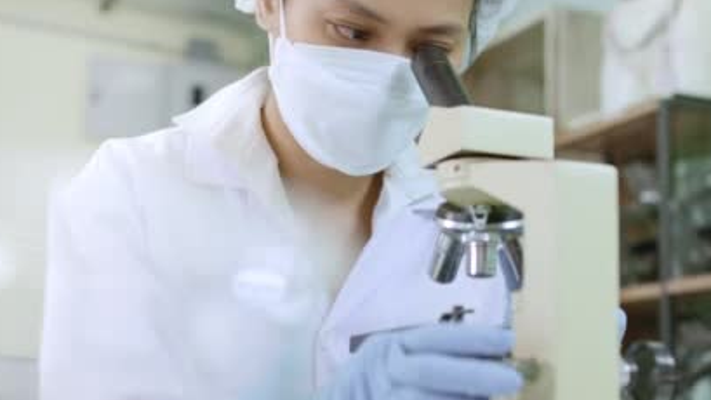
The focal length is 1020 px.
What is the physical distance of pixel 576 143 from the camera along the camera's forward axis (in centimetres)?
204

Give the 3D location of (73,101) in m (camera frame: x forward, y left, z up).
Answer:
(0.73, 0.20, 0.07)

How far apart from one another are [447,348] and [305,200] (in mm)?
277

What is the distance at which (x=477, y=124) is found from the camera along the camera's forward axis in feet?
1.93

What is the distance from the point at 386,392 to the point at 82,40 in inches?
13.4

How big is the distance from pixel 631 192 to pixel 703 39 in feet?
1.30

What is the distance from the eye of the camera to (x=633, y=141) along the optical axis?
2130mm

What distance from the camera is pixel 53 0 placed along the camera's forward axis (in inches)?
29.1

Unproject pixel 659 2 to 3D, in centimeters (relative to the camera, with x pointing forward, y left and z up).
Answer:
(198, -60, 39)

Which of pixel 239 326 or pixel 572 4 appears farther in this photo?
pixel 572 4

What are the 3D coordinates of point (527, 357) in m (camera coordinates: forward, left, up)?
(0.61, -0.10, -0.09)

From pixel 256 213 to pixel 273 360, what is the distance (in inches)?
5.2

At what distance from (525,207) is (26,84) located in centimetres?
37

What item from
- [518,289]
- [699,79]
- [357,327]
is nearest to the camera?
[518,289]

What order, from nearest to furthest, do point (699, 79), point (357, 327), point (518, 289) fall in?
1. point (518, 289)
2. point (357, 327)
3. point (699, 79)

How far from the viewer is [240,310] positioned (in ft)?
2.44

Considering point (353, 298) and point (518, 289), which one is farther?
point (353, 298)

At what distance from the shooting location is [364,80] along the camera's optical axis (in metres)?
0.80

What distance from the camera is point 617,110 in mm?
2039

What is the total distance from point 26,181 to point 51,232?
40 millimetres

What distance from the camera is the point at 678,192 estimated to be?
2.12 meters

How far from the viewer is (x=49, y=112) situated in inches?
28.7
